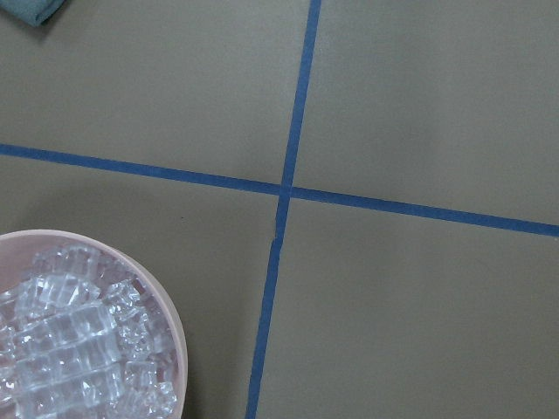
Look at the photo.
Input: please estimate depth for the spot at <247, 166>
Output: 36.9 cm
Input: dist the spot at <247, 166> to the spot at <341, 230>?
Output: 10.3 cm
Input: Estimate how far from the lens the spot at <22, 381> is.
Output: 30.9 cm
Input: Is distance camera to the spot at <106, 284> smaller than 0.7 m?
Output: yes
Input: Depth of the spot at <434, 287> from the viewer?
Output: 35.7 cm
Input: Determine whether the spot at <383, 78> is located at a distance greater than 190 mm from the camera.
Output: yes
